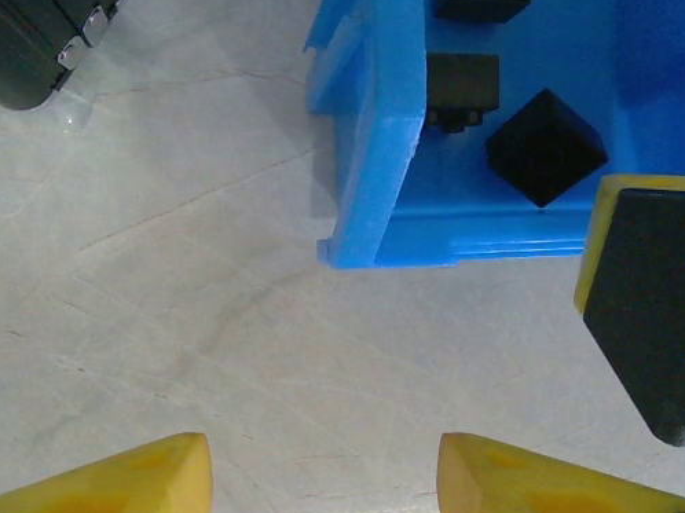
**Question:** wrist cam: the black case seen at (6, 3) above or below the jaws' center line, how far
**Answer:** Up 0.071 m.

**Question:** How far does the arm still need to advance before the fingertips are even with the black case seen at (6, 3)?
**Answer:** 0.080 m.

**Question:** If the gripper were to line up with the black case seen at (6, 3), would it shift left or right?
**Answer:** Left.

